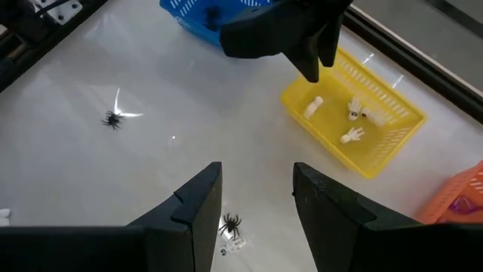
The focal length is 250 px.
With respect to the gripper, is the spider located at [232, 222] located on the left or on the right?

left

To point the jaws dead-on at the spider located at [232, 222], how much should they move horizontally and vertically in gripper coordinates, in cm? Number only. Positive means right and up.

-2.2, -17.9

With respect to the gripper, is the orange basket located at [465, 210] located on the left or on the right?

right

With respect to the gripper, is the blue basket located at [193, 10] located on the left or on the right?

left

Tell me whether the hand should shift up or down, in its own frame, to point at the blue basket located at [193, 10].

up

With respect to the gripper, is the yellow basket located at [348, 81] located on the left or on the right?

right

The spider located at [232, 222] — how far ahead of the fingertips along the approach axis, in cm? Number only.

18.1

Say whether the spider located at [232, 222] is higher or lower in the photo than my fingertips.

lower

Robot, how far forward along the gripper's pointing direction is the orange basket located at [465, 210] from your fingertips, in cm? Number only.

17.1

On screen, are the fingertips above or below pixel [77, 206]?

above

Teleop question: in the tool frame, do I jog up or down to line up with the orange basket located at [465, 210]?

down

